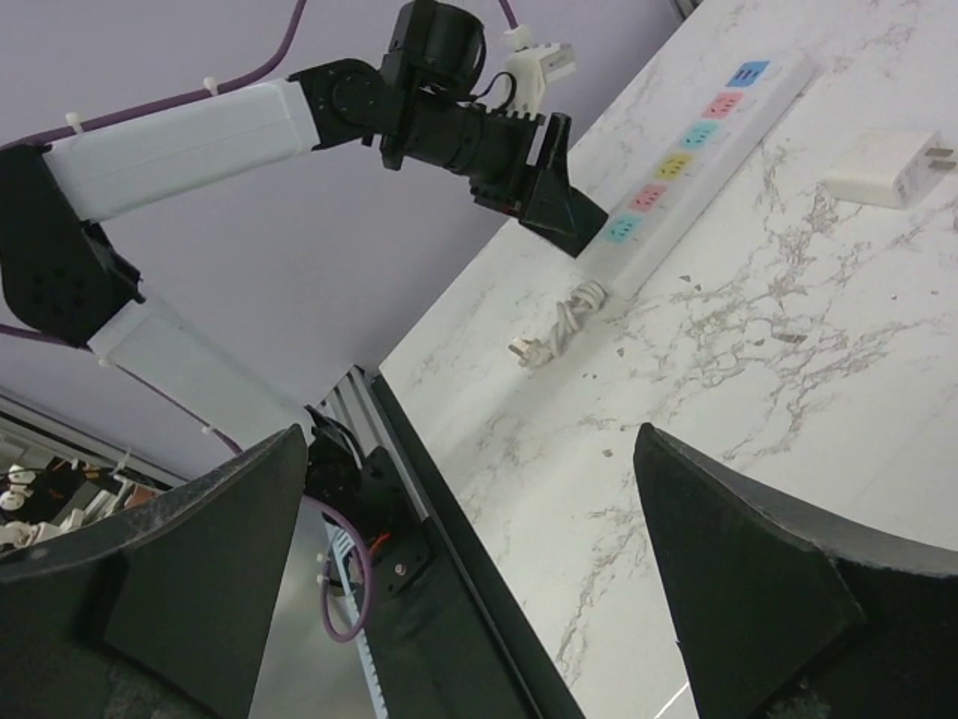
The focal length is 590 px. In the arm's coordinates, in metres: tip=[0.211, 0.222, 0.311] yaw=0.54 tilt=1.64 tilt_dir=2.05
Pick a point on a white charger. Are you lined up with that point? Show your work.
White charger: pixel (892, 165)
Spot straight below the gripper: (814, 705)
Offset right in the image ≈ 0.197 m
Offset up in the image ≈ 0.312 m
Image right, in the arm's axes = (cos(yaw), sin(yaw)) = (cos(0.54), sin(0.54)) = (0.858, 0.514)
Image up, in the arm's axes = (-sin(yaw), cos(yaw)) = (-0.514, 0.858)
Move = offset right * image right + offset up * image up = 0.197 * (0.858, 0.514) + 0.312 * (-0.514, 0.858) = (0.009, 0.369) m
Goal = tip + move = (0.211, 0.222) + (0.009, 0.369) = (0.220, 0.591) m
Length of the move = sqrt(0.009^2 + 0.369^2) = 0.369 m
Lined up (within 0.02 m)? 0.369 >= 0.02, so no
